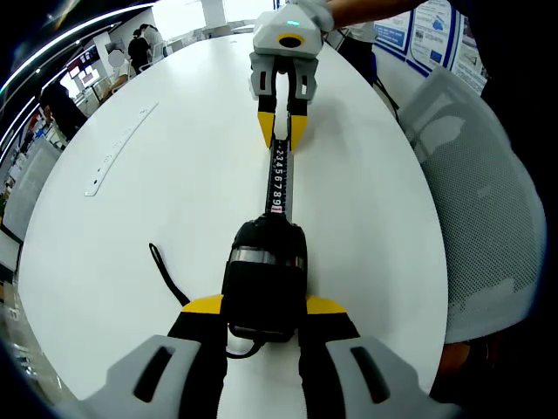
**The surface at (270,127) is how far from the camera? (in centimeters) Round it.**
22

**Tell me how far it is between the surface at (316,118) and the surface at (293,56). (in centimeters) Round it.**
12

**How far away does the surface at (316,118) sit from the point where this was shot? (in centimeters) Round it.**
28

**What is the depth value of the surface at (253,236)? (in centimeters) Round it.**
9

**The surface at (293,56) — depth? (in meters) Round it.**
0.18

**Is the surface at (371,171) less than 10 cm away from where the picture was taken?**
No.

